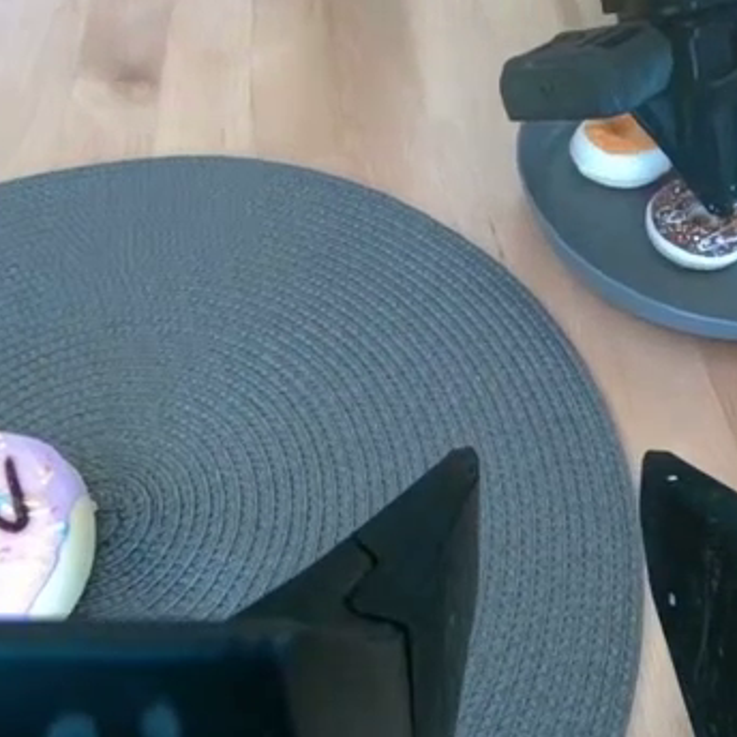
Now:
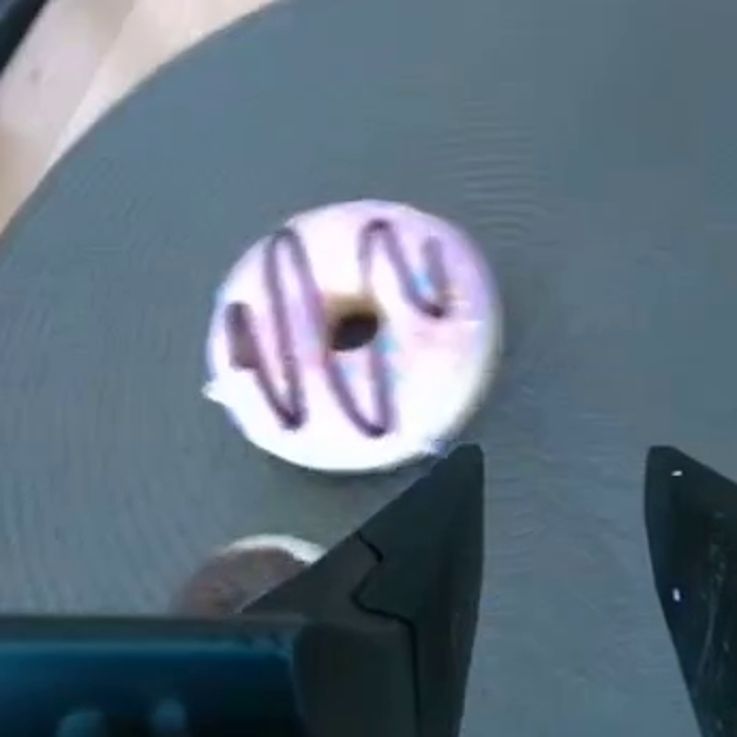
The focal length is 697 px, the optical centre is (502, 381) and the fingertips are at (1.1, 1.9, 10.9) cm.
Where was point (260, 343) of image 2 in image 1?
out of view
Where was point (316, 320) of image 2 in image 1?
out of view
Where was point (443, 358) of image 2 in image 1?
[23, 570]
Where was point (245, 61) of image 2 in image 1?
out of view
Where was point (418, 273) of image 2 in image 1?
out of view
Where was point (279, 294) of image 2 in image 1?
out of view
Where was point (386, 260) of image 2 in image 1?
out of view
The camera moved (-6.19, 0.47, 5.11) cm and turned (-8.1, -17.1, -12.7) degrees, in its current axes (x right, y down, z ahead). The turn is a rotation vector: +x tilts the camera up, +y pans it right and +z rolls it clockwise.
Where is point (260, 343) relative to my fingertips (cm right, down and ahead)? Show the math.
Same point in image 1: out of view, so can't triangulate
Estimated depth ≈ 18.8 cm
Right of the camera = (x − centre x) × depth / focal length = (260 − 502) × 18.8 / 697 = -6.5 cm
Down from the camera = (y − centre y) × depth / focal length = (343 − 381) × 18.8 / 697 = -1.0 cm
From the fingertips = (right, down, depth) − fingertips = (-6.5, -1.0, 18.8) − (1.1, 1.9, 10.9) = (-7.6, -2.9, 7.9) cm
Between the fingers? no
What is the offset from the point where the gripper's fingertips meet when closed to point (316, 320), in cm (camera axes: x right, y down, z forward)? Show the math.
Same point in image 1: out of view, so can't triangulate
Estimated depth ≈ 19.5 cm
Right of the camera = (x − centre x) × depth / focal length = (316 − 502) × 19.5 / 697 = -5.2 cm
Down from the camera = (y − centre y) × depth / focal length = (320 − 381) × 19.5 / 697 = -1.7 cm
From the fingertips = (right, down, depth) − fingertips = (-5.2, -1.7, 19.5) − (1.1, 1.9, 10.9) = (-6.3, -3.6, 8.6) cm
Between the fingers? no
